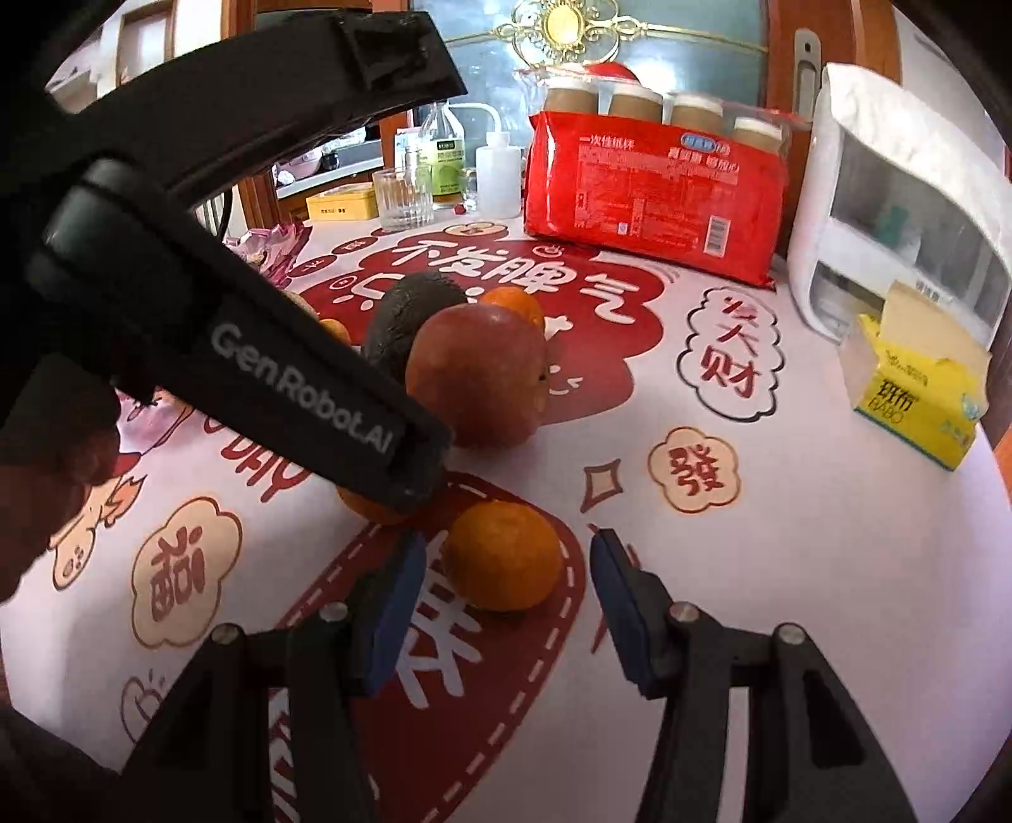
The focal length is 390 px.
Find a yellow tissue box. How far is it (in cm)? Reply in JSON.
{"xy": [353, 201], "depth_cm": 51.3}
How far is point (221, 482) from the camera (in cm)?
17.2
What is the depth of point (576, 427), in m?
0.20
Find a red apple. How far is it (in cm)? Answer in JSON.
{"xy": [475, 361], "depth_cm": 14.4}
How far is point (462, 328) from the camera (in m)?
0.15
